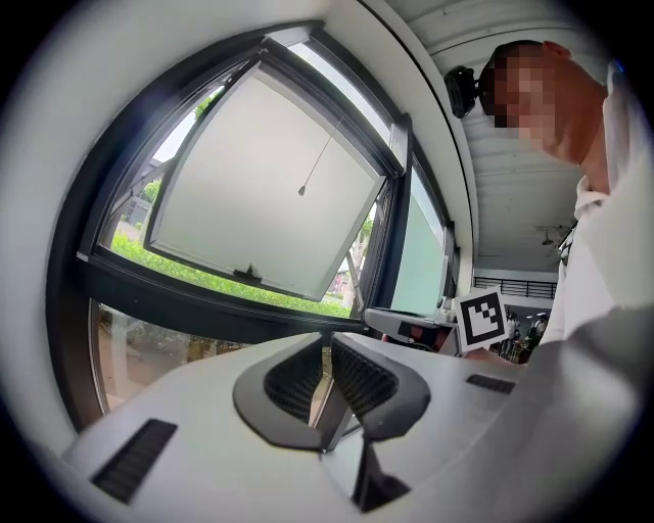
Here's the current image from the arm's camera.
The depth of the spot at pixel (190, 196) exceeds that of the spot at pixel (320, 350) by 31.6 centimeters.
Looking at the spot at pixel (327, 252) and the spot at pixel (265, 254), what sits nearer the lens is the spot at pixel (265, 254).
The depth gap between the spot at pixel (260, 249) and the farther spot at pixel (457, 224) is 127.4 centimeters.
